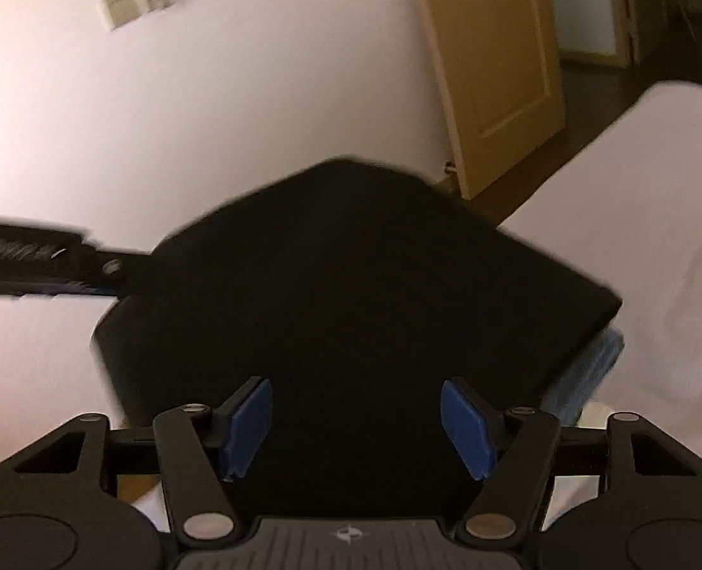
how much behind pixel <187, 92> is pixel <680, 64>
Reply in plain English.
From the viewpoint, pixel <680, 64> is farther than pixel <187, 92> by approximately 52.9 inches.
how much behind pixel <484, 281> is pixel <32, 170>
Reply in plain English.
From the viewpoint, pixel <32, 170> is farther than pixel <484, 281> by approximately 26.6 inches.
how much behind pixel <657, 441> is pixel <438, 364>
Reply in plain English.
From the viewpoint, pixel <438, 364> is farther than pixel <657, 441> by approximately 4.8 inches.
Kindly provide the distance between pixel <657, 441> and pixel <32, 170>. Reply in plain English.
The direct distance between pixel <657, 441> and pixel <32, 170> works out to 46.7 inches.
